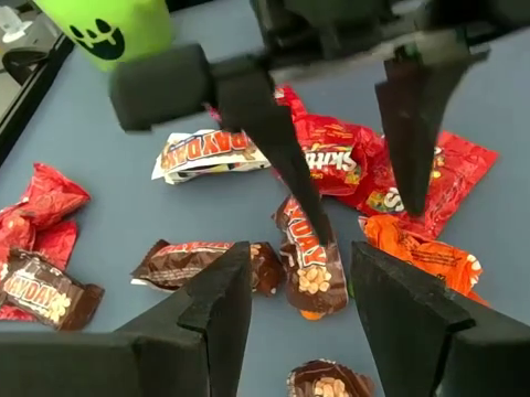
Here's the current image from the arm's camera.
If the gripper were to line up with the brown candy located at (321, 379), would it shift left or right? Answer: That's right.
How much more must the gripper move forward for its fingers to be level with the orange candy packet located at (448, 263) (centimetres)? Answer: Approximately 6.5 cm.
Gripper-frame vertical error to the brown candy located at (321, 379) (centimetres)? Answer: The up/down offset of the brown candy located at (321, 379) from the tool axis, in the gripper's frame, is 8.0 cm down.
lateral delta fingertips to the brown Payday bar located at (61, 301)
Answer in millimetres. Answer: 150 mm left.
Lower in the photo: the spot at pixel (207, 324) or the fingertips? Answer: The spot at pixel (207, 324) is lower in the photo.
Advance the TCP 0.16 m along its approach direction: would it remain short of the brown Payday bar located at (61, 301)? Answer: No
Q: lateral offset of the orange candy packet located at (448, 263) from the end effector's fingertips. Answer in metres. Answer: For the orange candy packet located at (448, 263): 0.082 m right.
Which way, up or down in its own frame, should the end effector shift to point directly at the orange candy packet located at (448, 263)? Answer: For pointing at the orange candy packet located at (448, 263), the required vertical shift in the gripper's own frame is down.
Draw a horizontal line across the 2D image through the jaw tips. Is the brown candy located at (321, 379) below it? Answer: Yes.
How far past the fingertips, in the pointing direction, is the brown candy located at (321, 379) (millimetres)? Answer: 32 mm forward.
